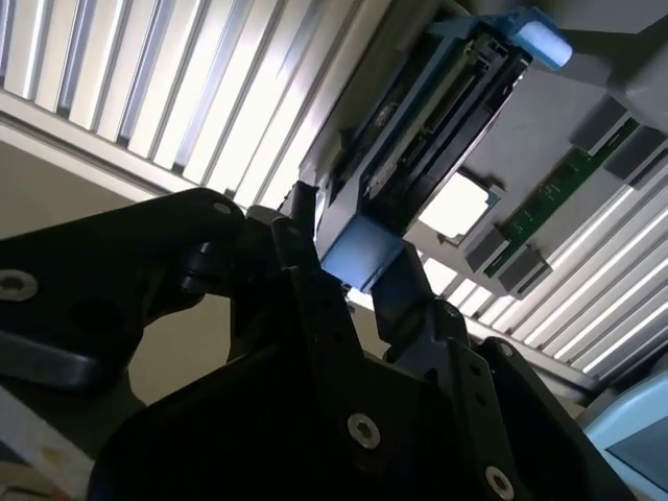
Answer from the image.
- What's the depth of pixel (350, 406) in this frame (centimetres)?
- Around 6.6 cm.
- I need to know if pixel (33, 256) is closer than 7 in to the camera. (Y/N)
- Y
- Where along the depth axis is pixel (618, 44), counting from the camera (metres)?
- That's 0.148 m.
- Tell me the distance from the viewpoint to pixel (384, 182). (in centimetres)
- Approximately 14.4 cm.
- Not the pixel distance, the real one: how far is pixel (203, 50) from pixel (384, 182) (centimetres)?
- I'd say 18.2 cm.
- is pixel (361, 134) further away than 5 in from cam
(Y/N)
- Y
